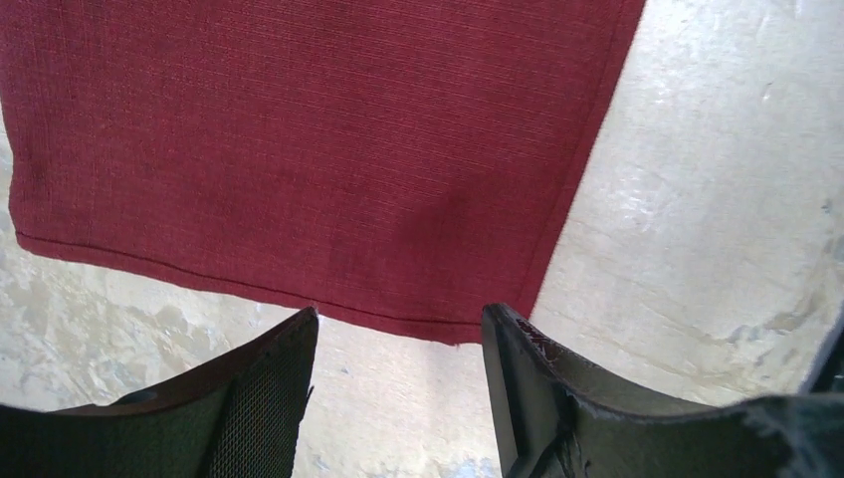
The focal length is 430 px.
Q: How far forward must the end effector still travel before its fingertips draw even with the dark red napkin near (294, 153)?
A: 7.9 centimeters
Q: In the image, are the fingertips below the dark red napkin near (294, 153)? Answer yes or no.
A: Yes
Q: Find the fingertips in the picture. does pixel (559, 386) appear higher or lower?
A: Lower
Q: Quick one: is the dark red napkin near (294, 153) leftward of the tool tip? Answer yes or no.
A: Yes
